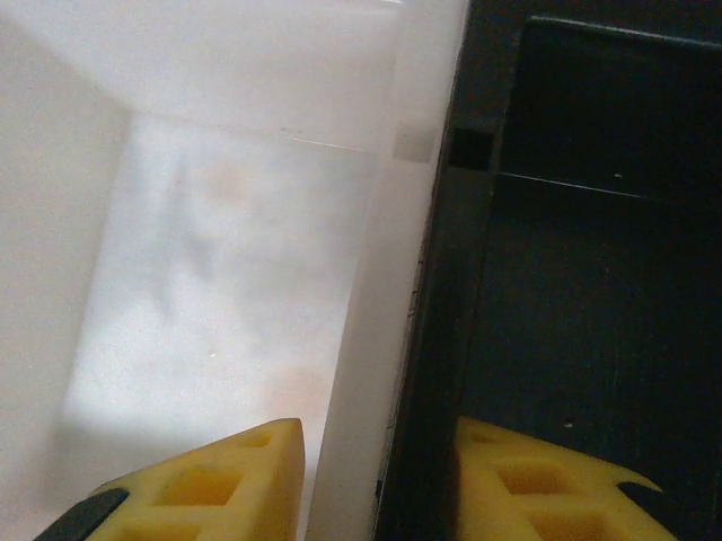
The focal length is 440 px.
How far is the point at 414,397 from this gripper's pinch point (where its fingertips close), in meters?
0.031

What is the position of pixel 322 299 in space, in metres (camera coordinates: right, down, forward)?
(-0.015, 0.010, 0.152)

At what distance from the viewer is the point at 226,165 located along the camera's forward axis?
157 mm

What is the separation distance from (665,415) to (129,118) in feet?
0.680

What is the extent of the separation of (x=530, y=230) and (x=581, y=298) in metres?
0.027

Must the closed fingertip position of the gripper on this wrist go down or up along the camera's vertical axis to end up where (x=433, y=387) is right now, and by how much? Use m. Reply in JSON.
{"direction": "up", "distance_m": 0.018}

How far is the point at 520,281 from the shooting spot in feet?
0.466

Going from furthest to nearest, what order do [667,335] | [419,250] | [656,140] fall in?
[667,335], [656,140], [419,250]

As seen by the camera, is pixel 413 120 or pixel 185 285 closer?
pixel 413 120

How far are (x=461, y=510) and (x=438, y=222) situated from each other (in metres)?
0.045

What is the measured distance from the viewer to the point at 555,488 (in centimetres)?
6.9

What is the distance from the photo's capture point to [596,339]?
13.9cm

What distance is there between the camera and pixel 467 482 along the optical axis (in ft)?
0.217

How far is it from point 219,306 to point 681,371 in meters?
0.152

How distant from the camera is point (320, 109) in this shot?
13.5 cm

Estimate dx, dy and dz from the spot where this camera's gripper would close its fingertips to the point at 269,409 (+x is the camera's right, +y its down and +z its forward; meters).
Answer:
(-0.034, 0.012, 0.056)

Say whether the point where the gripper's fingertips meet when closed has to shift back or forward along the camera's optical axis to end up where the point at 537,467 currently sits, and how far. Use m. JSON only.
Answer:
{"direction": "back", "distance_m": 0.022}

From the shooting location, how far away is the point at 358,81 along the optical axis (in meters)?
0.119

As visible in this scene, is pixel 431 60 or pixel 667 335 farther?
pixel 667 335

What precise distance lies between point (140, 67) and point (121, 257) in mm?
65

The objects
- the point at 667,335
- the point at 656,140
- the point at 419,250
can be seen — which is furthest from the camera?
the point at 667,335

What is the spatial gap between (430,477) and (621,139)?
10.4cm

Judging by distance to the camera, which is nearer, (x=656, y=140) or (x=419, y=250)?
(x=419, y=250)

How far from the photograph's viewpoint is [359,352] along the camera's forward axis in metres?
0.073

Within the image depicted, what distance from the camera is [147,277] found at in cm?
15.5

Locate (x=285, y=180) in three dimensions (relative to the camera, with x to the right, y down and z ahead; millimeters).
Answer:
(-28, -31, 155)

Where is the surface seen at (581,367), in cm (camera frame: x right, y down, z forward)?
(6.9, 3.1, 13.9)
